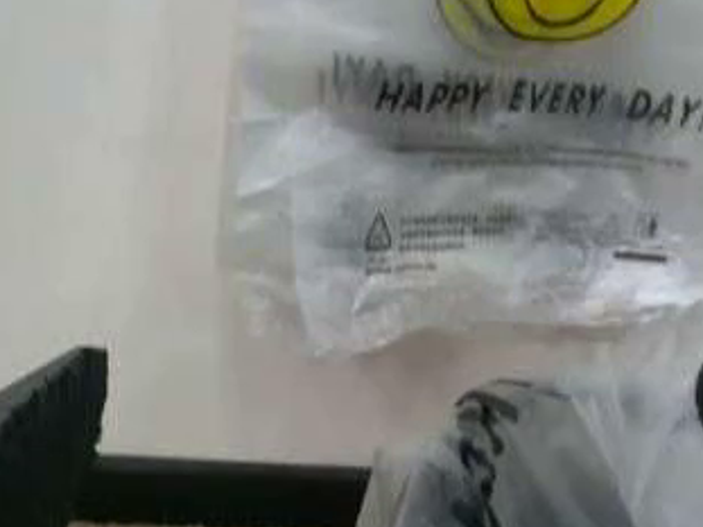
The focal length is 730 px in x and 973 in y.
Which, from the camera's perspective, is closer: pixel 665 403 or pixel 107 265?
pixel 665 403

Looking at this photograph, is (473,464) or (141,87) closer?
(473,464)

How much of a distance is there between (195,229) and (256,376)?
10.2cm

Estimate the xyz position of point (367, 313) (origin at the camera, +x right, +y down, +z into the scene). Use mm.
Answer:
(10, 23, 441)

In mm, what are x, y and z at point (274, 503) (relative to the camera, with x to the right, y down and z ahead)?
(-63, 149, 595)

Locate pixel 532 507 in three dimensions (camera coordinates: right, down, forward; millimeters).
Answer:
(75, 75, 297)

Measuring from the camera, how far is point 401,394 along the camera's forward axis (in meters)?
0.581

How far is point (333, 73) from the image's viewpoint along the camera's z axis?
16.13 inches

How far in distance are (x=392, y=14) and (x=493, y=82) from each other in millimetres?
74

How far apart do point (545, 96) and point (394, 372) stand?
0.198 metres

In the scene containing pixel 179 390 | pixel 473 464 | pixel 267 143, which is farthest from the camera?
pixel 179 390

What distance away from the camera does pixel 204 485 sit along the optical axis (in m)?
0.577

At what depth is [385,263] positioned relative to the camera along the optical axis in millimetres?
448

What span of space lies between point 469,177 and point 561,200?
6.8cm

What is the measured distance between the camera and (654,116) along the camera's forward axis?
0.475 metres

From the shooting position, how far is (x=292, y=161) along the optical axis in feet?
1.361

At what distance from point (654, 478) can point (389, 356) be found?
10.90 inches

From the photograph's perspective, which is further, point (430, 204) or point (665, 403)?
point (430, 204)

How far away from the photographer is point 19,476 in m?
0.091

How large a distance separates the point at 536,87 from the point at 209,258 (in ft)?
0.756

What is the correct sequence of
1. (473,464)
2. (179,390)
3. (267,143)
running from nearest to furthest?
(473,464) → (267,143) → (179,390)

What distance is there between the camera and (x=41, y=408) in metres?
0.099

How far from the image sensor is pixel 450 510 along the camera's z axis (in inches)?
10.57
